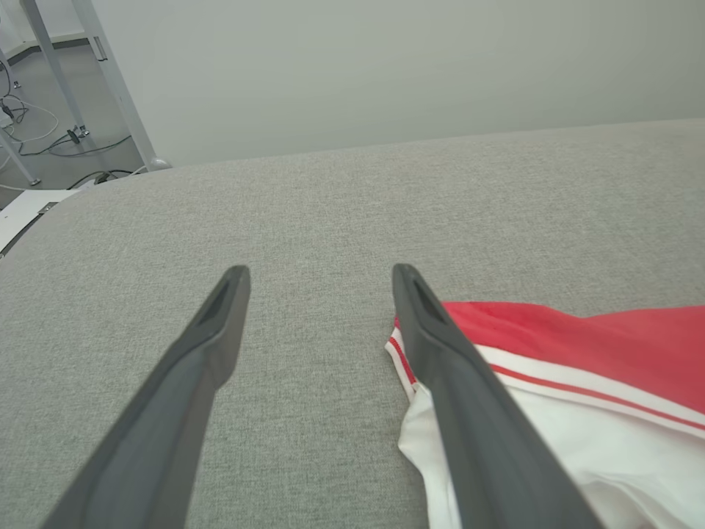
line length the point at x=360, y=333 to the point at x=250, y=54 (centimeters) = 49.5
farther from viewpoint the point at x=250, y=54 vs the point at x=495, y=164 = point at x=250, y=54
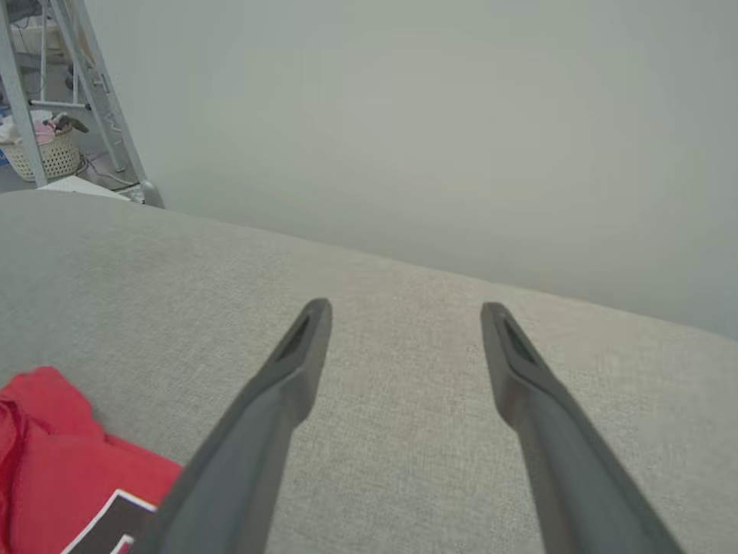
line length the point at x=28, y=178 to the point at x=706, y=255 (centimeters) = 199.1
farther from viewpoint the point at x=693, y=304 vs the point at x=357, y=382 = point at x=693, y=304
